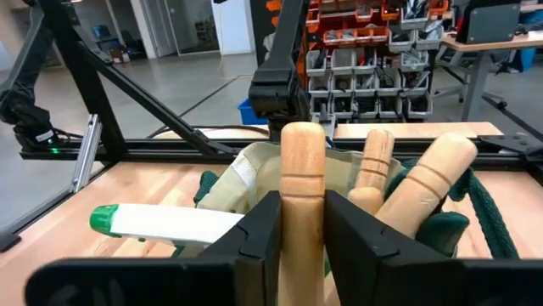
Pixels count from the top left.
<question>I'd like the distance from the camera to the spot at pixel <176, 82>.</question>
<answer>about 489.6 centimetres</answer>
<question>Now find how far the pale wooden tool handle at <303, 182> is from the green nozzle at <165, 223>.</question>
<answer>about 6.3 centimetres</answer>
<question>With the pale wooden tool handle at <303, 182> as zero, what's the depth of the spot at pixel <169, 142>?</question>
<answer>about 48.6 centimetres</answer>
<question>Now determine: the green nozzle at <165, 223> or the spot at pixel <105, 38>, which is farther from the camera?</question>
<answer>the spot at pixel <105, 38></answer>
<question>Which is nearer in depth, the spot at pixel <189, 197> or the spot at pixel <125, 57>?</question>
<answer>the spot at pixel <189, 197></answer>
<question>The spot at pixel <208, 41>: more than 370 centimetres from the lens or not? Write 1 for yes and 0 for no.</question>
<answer>1</answer>
<question>Report the depth value at the spot at pixel <499, 184>.</question>
<answer>about 37.3 centimetres</answer>
